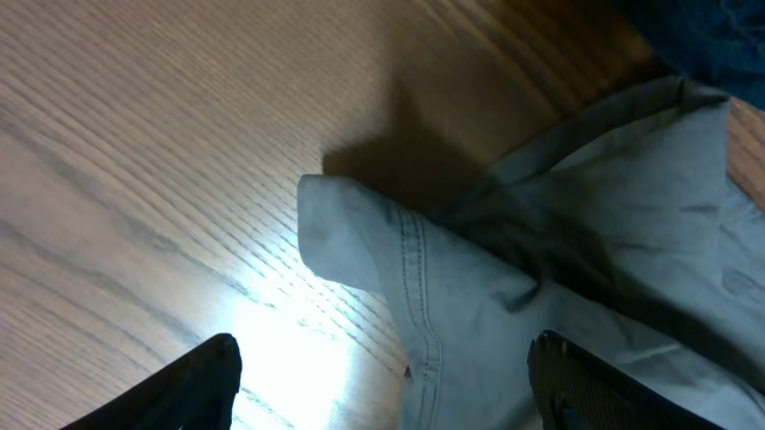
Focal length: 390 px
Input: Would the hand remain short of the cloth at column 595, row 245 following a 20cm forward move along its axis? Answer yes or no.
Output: no
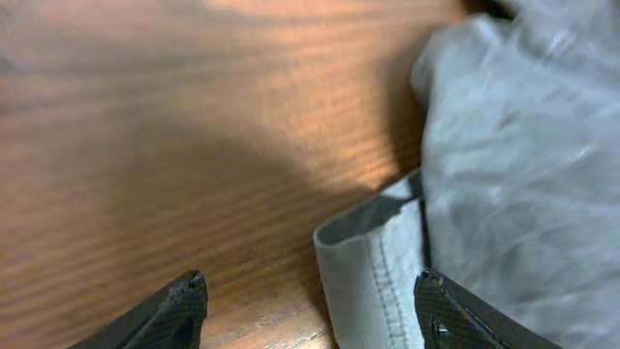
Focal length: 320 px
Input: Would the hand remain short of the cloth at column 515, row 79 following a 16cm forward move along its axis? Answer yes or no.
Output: no
